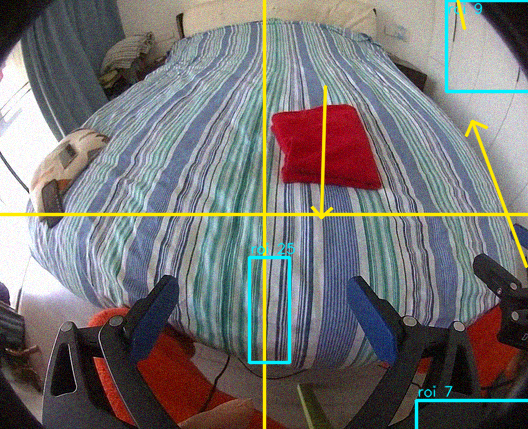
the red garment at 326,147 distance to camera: 346 millimetres
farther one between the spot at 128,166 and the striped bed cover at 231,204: the spot at 128,166
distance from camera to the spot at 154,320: 77 millimetres
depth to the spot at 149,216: 339 millimetres
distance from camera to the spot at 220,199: 345 millimetres
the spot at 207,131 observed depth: 458 millimetres
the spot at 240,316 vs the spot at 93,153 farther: the spot at 93,153
